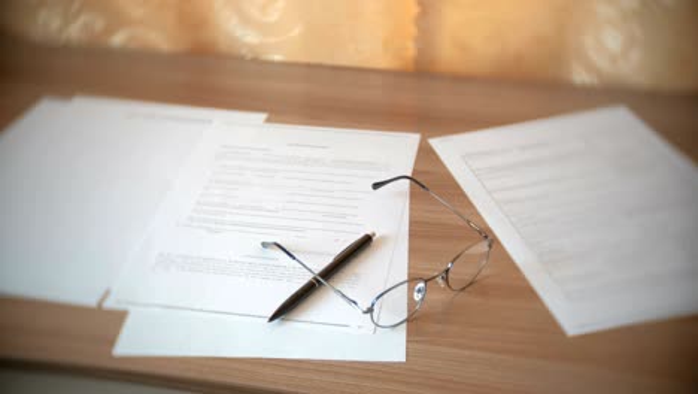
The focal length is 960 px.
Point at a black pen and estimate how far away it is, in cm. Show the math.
Pixel: (322, 275)
Opposite edges: (267, 321), (375, 233)
Size in pixels = sqrt((375 - 267)^2 + (321 - 233)^2) = 139 px
Actual size ≈ 11.4 cm
Distance = focal length * actual size / size in pixels = 960 * 11.4 / 139 = 78.7 cm
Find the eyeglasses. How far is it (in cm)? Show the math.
Pixel: (394, 294)
Opposite edges: (337, 294), (489, 249)
Size in pixels = sqrt((489 - 337)^2 + (294 - 249)^2) = 159 px
Actual size ≈ 12.8 cm
Distance = focal length * actual size / size in pixels = 960 * 12.8 / 159 = 77.3 cm
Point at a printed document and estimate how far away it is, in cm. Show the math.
Pixel: (278, 209)
Opposite edges: (111, 296), (412, 164)
Size in pixels = sqrt((412 - 111)^2 + (296 - 164)^2) = 329 px
Actual size ≈ 28.6 cm
Distance = focal length * actual size / size in pixels = 960 * 28.6 / 329 = 83.5 cm
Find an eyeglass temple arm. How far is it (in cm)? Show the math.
Pixel: (436, 197)
Opposite edges: (375, 182), (488, 235)
Size in pixels = sqrt((488 - 375)^2 + (235 - 182)^2) = 125 px
Actual size ≈ 11.2 cm
Distance = focal length * actual size / size in pixels = 960 * 11.2 / 125 = 86.0 cm
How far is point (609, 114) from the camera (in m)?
0.94
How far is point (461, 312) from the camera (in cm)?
75.5
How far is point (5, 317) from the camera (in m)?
0.78
